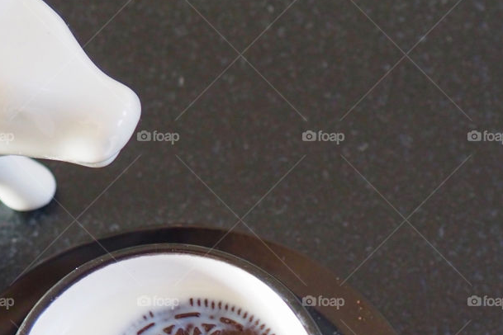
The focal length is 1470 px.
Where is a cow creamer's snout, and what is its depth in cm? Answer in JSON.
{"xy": [99, 124], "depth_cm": 30.1}
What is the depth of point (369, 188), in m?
0.384
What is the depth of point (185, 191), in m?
0.386
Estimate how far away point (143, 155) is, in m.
0.389
